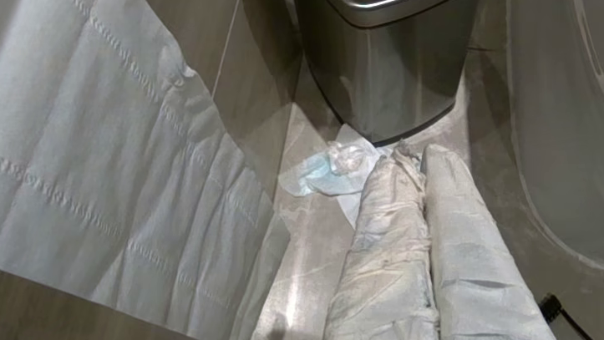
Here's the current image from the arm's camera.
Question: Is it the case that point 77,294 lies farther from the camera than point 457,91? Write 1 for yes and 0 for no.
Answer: 0

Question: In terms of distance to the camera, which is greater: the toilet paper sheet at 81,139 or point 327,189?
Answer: point 327,189

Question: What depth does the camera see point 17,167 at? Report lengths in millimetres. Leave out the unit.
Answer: 155

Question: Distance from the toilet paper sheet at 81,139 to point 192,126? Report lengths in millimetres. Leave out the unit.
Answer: 76

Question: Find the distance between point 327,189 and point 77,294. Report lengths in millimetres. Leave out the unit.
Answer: 620

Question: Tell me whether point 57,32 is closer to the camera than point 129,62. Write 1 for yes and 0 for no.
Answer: 1

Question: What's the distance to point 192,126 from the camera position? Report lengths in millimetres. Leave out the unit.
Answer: 251

